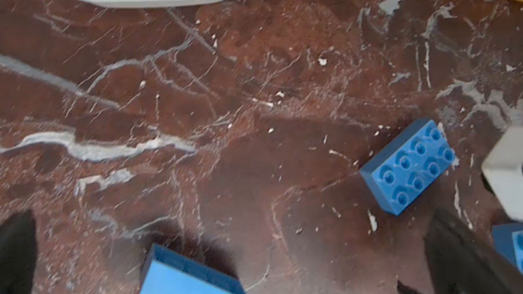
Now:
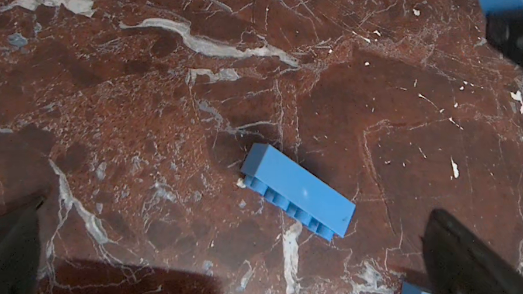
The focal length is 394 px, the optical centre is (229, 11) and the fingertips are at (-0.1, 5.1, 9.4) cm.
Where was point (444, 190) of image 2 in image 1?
[362, 246]
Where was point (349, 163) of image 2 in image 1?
[257, 242]
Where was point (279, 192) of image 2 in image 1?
out of view
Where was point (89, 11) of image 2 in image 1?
out of view
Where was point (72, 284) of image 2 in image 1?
out of view
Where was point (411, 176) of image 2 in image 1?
[324, 240]
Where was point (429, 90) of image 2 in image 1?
[341, 143]
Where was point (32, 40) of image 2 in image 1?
out of view
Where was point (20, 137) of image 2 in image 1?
out of view
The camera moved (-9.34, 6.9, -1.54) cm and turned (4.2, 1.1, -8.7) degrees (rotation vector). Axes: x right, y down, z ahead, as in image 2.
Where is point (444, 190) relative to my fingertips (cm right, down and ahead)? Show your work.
Match in image 1: (362, 246)
Lens distortion: small
Corrected for the turn = (362, 246) rotated by (-4.2, -1.1, 8.7) degrees = (319, 304)
Parallax in x = 319 − 444 = -125 px
Pixels from centre = 319 − 229 = 90 px
Depth = (focal length × move right − pixels from centre × move ahead) / parallax = (394 × (-9.34) − 90 × (-1.54)) / (-125) = (-3679.96 − (-138.6)) / (-125) = -3541.36 / (-125) = 28.3 cm
Right of the camera ≈ 15.5 cm
Down from the camera ≈ 12.0 cm
From the fingertips = (right, down, depth) − fingertips = (15.5, 12.0, 28.3) − (-0.1, 5.1, 9.4) = (15.6, 6.9, 18.9) cm
Between the fingers? no
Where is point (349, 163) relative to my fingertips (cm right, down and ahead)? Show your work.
Match in image 1: (257, 242)
Lens distortion: small
Corrected for the turn = (257, 242) rotated by (-4.2, -1.1, 8.7) degrees = (211, 284)
Parallax in x = 211 − 349 = -138 px
Pixels from centre = 211 − 229 = -18 px
Depth = (focal length × move right − pixels from centre × move ahead) / parallax = (394 × (-9.34) − (-18) × (-1.54)) / (-138) = (-3679.96 − 27.72) / (-138) = -3707.68 / (-138) = 26.9 cm
Right of the camera ≈ 8.2 cm
Down from the camera ≈ 9.7 cm
From the fingertips = (right, down, depth) − fingertips = (8.2, 9.7, 26.9) − (-0.1, 5.1, 9.4) = (8.3, 4.6, 17.5) cm
Between the fingers? no
